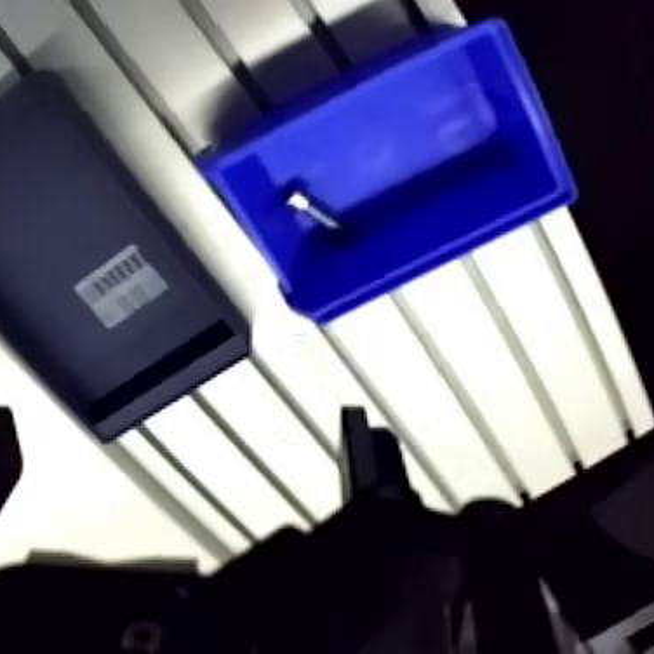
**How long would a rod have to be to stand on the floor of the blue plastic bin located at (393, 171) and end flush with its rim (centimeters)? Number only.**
7.1

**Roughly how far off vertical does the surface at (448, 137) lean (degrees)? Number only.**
87

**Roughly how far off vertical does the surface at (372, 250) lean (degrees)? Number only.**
5

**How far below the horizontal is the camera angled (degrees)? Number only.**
65

